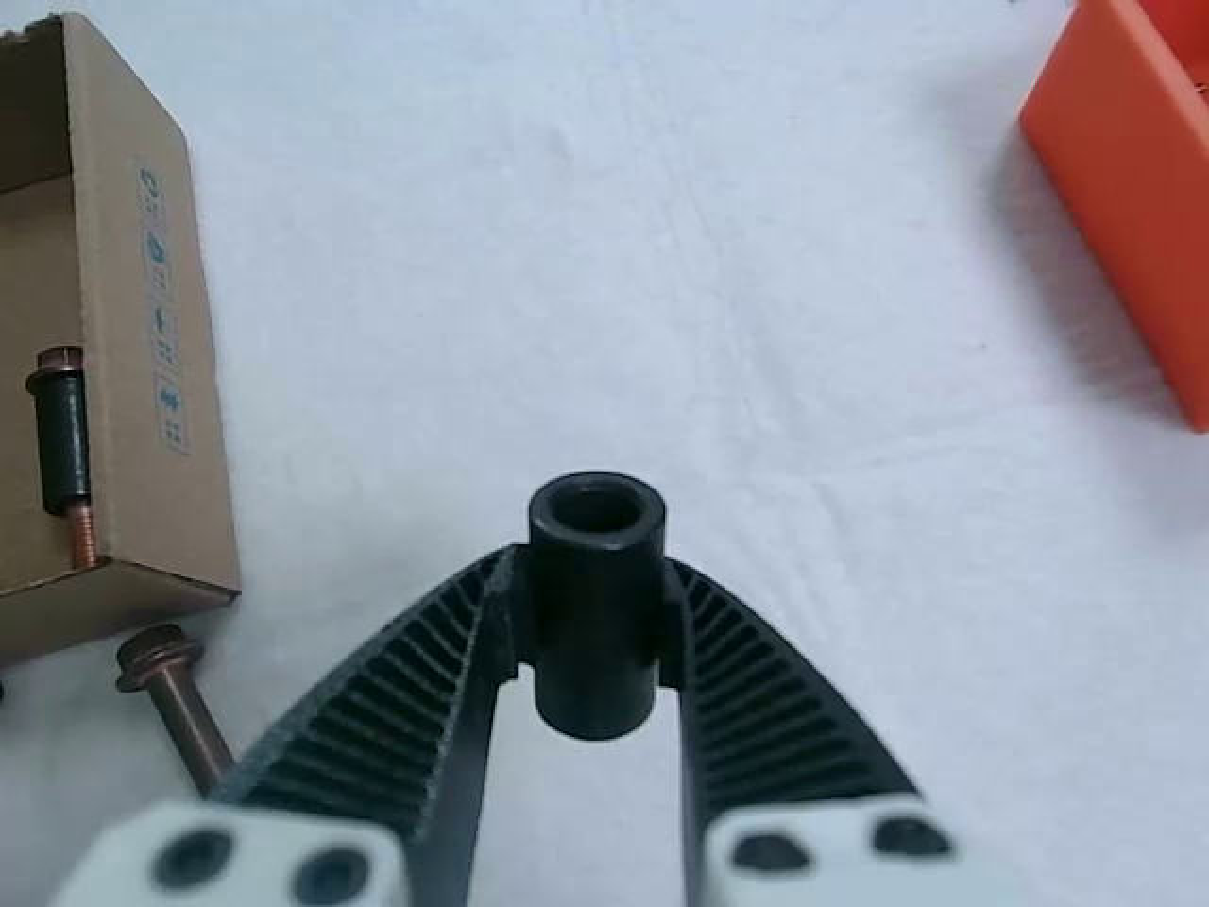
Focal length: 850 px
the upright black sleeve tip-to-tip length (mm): 43
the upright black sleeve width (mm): 20
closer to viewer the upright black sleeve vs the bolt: upright black sleeve
